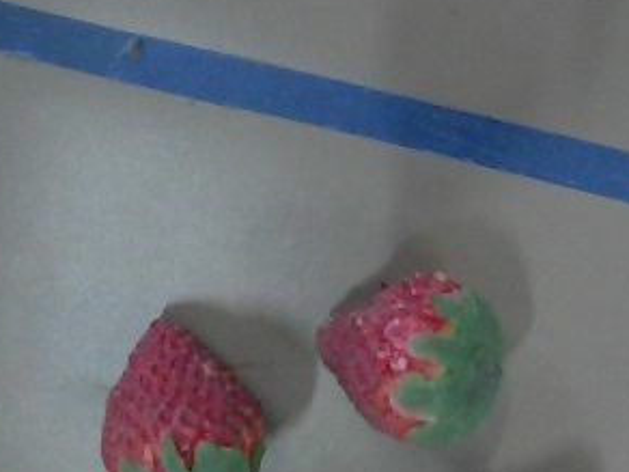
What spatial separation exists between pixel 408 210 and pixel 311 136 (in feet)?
0.079

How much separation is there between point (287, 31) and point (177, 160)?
0.034 m

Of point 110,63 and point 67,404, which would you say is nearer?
point 110,63

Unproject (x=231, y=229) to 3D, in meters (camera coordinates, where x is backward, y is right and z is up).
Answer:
(-0.204, -0.016, 0.001)

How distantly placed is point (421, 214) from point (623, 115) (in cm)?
4.4

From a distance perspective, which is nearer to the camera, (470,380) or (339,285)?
(470,380)

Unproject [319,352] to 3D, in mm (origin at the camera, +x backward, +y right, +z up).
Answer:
(-203, 1, -23)

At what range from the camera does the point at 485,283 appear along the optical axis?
20.2 cm

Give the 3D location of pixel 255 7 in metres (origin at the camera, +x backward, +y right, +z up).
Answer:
(-0.187, -0.011, 0.043)

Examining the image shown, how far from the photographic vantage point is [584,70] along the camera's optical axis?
7.23 inches

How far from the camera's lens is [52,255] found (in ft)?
0.689

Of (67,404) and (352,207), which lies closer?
(352,207)

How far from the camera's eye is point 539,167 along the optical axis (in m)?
0.191

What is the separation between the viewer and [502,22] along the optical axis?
0.599 ft

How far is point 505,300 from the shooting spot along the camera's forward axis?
0.664 ft

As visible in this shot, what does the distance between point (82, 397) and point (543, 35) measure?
122mm

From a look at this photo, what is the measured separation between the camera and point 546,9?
0.593 ft

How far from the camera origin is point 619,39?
181 mm

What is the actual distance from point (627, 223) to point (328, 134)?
6.1 centimetres

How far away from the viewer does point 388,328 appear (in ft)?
0.595

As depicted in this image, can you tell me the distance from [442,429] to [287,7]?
83 mm
